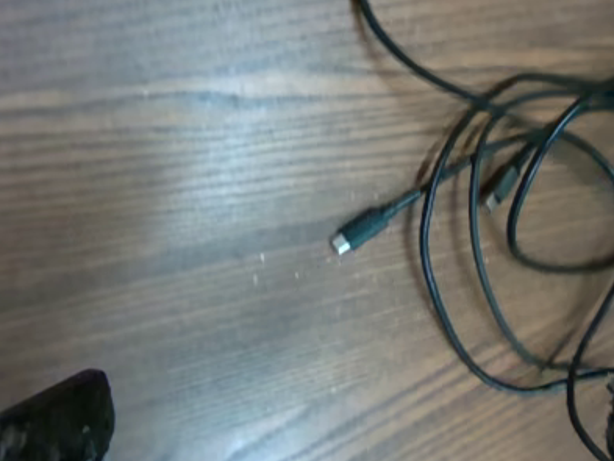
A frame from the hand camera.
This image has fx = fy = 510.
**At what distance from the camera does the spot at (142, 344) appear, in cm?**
23.9 centimetres

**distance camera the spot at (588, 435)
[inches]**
12.6 inches

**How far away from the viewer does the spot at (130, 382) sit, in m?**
0.240 metres

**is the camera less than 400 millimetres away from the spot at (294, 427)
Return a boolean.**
True

